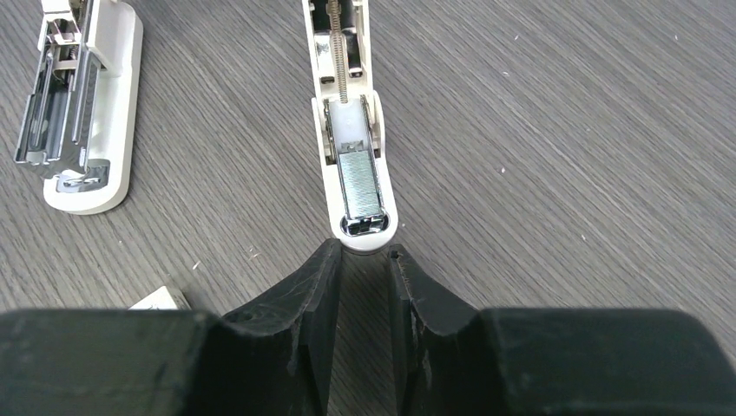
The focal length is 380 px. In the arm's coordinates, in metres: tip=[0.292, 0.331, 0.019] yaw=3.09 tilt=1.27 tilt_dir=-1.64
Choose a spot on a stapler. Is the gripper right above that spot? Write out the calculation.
Stapler: at (348, 130)
Spot straight below the gripper: (362, 251)
Offset right in the picture: about -0.007 m
Offset up in the picture: about 0.044 m
Picture right, in the arm's axes = (cos(yaw), sin(yaw)) = (cos(3.09), sin(3.09)) = (-0.999, 0.052)
Picture up, in the arm's axes = (-sin(yaw), cos(yaw)) = (-0.052, -0.999)
Move = offset right * picture right + offset up * picture up = -0.007 * (-0.999, 0.052) + 0.044 * (-0.052, -0.999) = (0.005, -0.044) m
Goal = tip + move = (0.292, 0.331) + (0.005, -0.044) = (0.297, 0.287) m
Length of the move = sqrt(0.005^2 + (-0.044)^2) = 0.044 m
Lined up (within 0.02 m)? 0.044 >= 0.02, so no
